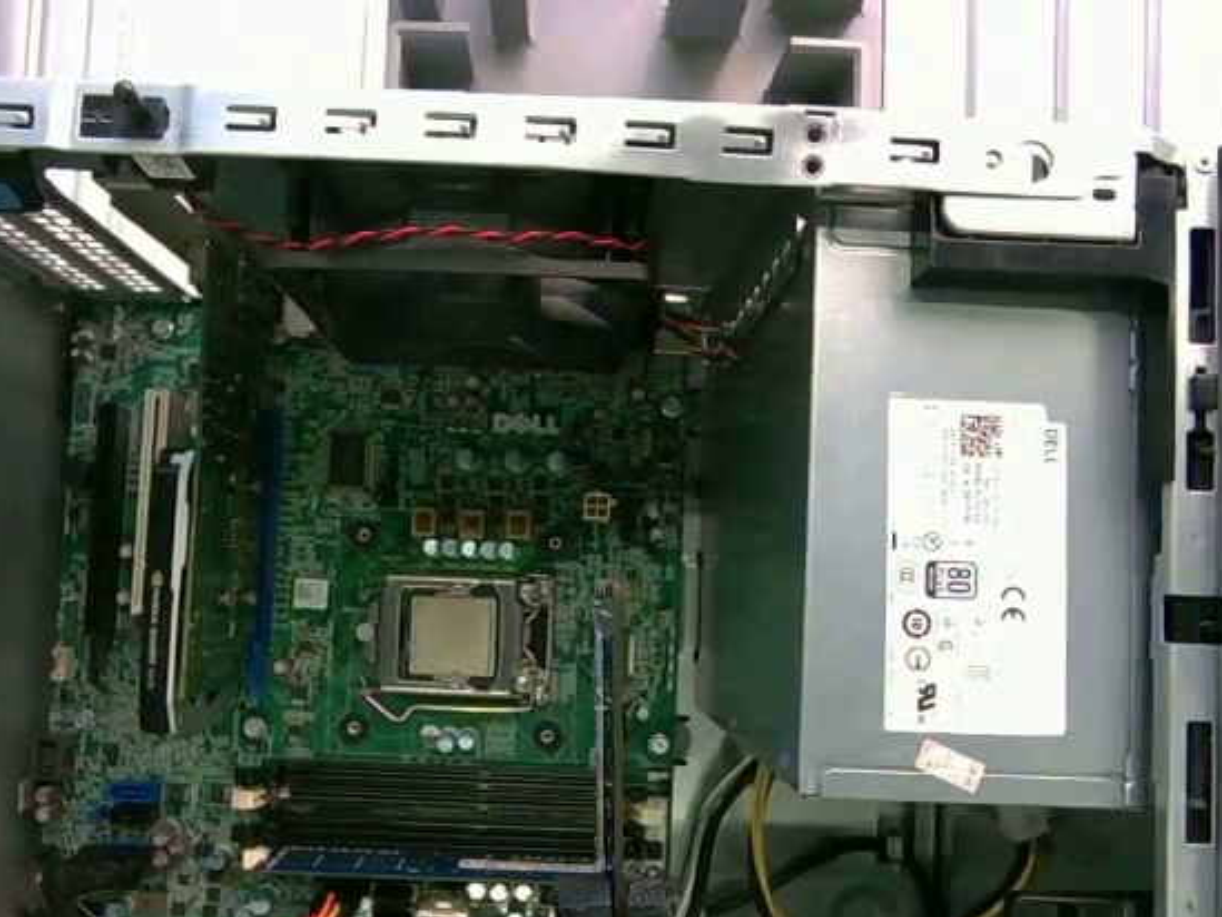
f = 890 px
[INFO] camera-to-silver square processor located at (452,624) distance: 34 cm
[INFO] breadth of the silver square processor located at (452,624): 3 cm
